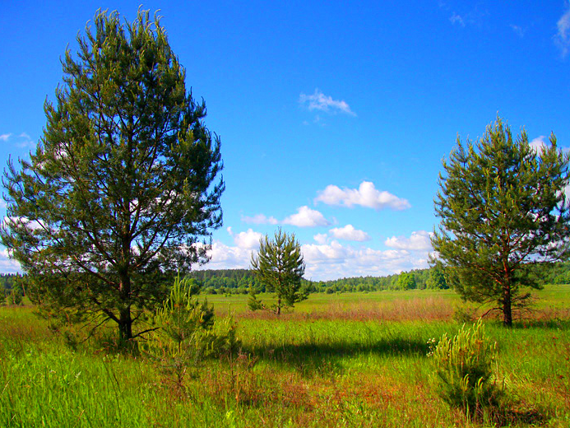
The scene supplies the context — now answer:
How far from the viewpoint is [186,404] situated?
3927 millimetres

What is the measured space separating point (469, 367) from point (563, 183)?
10.6 m

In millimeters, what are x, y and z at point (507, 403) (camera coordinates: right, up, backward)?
(3307, -2824, -4651)

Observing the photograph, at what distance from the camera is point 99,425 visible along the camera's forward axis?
10.6 feet

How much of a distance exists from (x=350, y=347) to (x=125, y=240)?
22.7 feet

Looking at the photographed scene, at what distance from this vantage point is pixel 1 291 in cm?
3790

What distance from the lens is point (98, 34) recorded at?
26.4ft

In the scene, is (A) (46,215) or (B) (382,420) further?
(A) (46,215)

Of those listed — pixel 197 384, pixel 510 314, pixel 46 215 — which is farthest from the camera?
pixel 510 314

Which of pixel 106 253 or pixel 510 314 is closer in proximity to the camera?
pixel 106 253

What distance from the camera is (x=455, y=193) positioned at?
1274 centimetres

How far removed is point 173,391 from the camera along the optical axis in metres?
4.23

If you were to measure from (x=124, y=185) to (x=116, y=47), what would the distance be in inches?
140

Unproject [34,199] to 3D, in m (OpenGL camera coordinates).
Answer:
(-5.56, 0.32, -7.22)

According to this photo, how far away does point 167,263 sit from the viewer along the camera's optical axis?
8.04 m

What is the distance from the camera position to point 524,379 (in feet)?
20.6

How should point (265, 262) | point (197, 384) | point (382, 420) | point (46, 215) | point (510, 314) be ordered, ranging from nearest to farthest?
point (382, 420), point (197, 384), point (46, 215), point (510, 314), point (265, 262)

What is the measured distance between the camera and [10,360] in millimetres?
5576

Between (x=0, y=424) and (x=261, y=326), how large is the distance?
1203 cm

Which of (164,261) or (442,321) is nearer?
(164,261)

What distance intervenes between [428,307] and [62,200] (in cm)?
2020

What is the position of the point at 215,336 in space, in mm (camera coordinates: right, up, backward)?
(-1116, -1983, -5185)

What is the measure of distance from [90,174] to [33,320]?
8772mm
